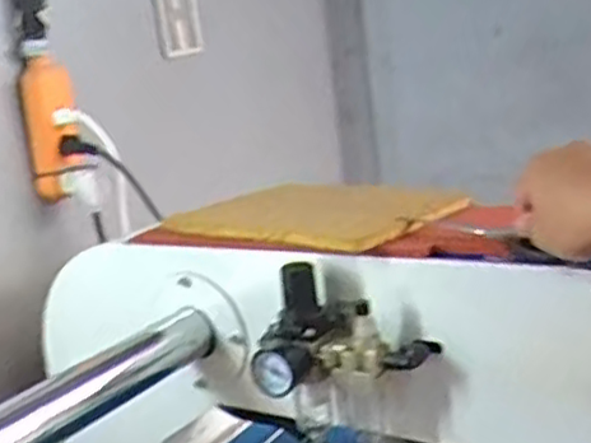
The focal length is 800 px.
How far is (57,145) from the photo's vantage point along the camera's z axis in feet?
3.396

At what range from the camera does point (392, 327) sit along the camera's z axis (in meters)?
0.677

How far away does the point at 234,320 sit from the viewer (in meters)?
0.762

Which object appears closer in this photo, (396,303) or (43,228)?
(396,303)

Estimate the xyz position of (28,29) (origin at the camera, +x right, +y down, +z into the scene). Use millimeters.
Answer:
(-334, -240, 1007)

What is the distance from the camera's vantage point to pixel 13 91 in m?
1.017

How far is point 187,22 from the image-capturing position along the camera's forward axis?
4.203ft

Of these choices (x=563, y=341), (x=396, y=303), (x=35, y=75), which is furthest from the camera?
(x=35, y=75)

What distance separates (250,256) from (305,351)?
0.110m

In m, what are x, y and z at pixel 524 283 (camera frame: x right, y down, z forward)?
(0.171, 0.046, 0.599)

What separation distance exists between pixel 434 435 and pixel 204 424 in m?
0.373

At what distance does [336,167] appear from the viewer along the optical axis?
183.6cm

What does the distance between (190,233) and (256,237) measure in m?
0.106

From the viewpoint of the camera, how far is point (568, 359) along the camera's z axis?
600 mm

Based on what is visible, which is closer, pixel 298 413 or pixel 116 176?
pixel 298 413

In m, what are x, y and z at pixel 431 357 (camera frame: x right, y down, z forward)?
(0.113, 0.113, 0.663)

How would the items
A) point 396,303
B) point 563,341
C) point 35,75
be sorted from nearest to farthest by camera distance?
point 563,341
point 396,303
point 35,75

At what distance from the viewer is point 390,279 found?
0.653 metres

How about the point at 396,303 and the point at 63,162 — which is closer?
the point at 396,303

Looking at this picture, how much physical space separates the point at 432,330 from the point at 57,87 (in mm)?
618

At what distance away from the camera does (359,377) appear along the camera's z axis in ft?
2.127

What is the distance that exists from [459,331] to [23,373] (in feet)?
2.273

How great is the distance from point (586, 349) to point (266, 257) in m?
0.278
